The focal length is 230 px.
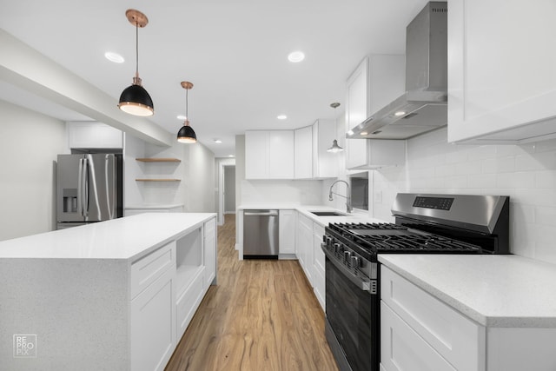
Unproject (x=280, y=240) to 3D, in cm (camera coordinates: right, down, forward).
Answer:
(4, 93, 394)

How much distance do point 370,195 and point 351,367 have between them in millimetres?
1706

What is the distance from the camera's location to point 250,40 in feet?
5.88

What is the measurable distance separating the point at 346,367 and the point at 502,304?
3.66 feet

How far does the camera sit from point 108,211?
12.4 ft

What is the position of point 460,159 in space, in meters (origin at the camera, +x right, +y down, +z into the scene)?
(1.15, -0.16, 1.45)

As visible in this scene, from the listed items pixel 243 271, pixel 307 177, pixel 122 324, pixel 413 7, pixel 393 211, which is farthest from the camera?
pixel 307 177

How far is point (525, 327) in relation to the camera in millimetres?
598

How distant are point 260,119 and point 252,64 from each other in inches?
66.5

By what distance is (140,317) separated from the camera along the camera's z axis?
1188 mm

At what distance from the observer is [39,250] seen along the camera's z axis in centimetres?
121

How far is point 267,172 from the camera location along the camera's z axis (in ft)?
14.6

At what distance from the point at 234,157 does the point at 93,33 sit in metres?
6.75

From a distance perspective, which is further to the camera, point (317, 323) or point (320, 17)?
point (317, 323)

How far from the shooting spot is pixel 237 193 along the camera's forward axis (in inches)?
190

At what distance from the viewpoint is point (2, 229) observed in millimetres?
2988

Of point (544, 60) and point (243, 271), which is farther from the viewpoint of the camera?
point (243, 271)

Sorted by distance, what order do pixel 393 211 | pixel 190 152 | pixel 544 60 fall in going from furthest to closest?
1. pixel 190 152
2. pixel 393 211
3. pixel 544 60

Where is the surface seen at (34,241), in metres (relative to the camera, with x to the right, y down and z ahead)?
(-1.46, 0.34, 1.39)

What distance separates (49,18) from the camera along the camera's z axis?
1572 mm

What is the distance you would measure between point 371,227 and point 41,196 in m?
4.65

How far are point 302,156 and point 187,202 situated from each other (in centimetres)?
270

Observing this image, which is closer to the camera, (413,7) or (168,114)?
(413,7)
